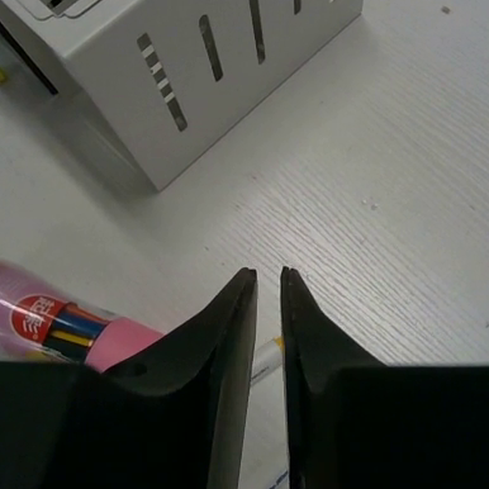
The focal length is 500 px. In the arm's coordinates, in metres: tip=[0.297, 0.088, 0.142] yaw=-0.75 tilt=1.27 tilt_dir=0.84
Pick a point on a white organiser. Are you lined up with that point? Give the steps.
White organiser: pixel (177, 17)
Spot straight below the gripper: (288, 347)
Gap right in the picture ≈ -0.045 m
Gap up in the picture ≈ 0.125 m
Picture right, in the arm's axes = (cos(yaw), sin(yaw)) = (cos(-0.75), sin(-0.75)) = (0.732, -0.682)
Picture up, in the arm's axes = (-sin(yaw), cos(yaw)) = (0.682, 0.732)
Move = gap right · picture right + gap up · picture up = -0.045 · (0.732, -0.682) + 0.125 · (0.682, 0.732) = (0.052, 0.122) m
Target = tip + move = (0.297, 0.088) + (0.052, 0.122) = (0.349, 0.210) m
Distance to move = √(0.052² + 0.122²) = 0.133 m
Lined up (within 0.02 m)? 0.133 ≥ 0.02, so no
